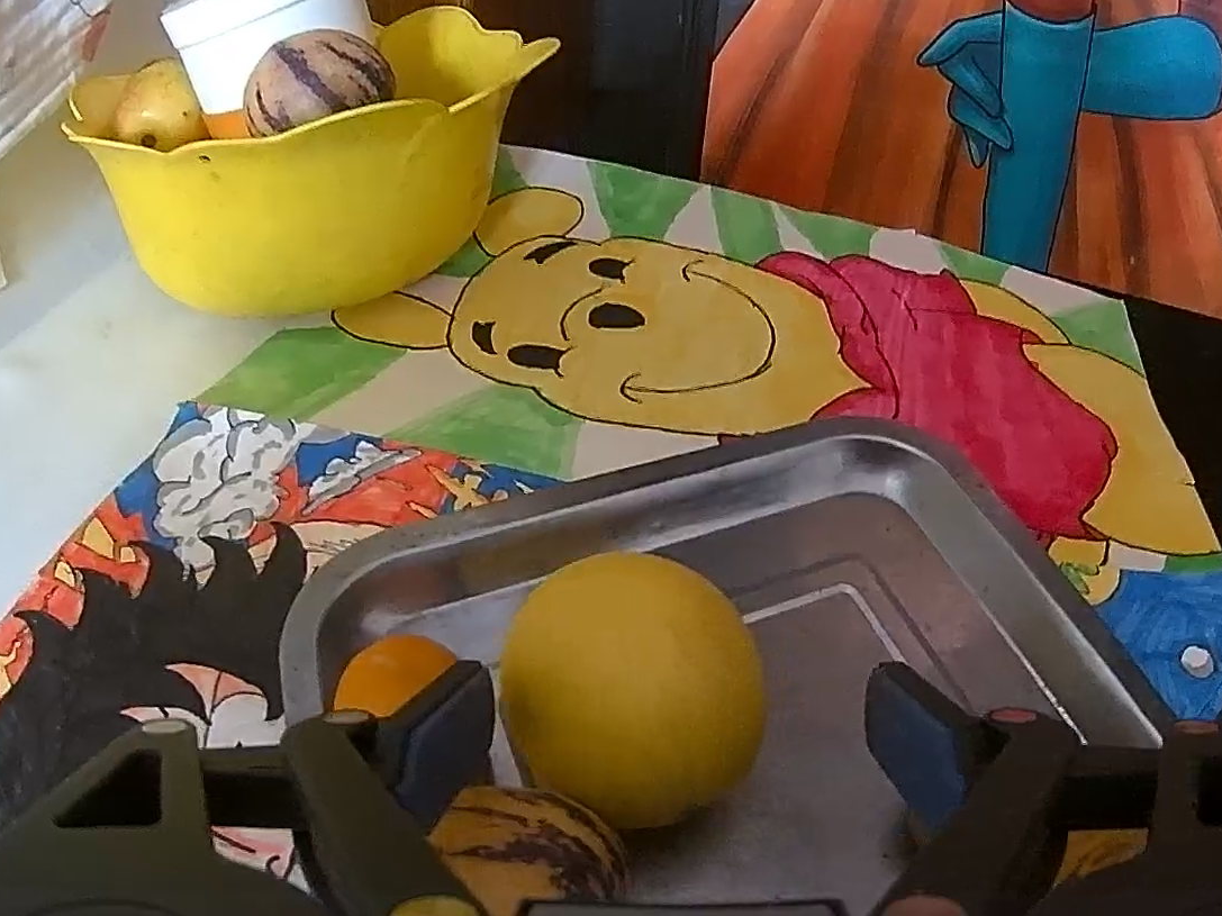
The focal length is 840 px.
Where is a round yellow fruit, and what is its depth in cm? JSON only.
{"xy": [631, 686], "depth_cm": 14.4}
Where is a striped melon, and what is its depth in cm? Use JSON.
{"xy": [319, 72], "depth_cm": 23.2}
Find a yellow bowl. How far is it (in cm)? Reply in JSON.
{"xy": [344, 209], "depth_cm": 27.6}
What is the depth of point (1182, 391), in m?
0.706
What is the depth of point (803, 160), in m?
0.650
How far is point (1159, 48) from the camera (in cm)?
51.7
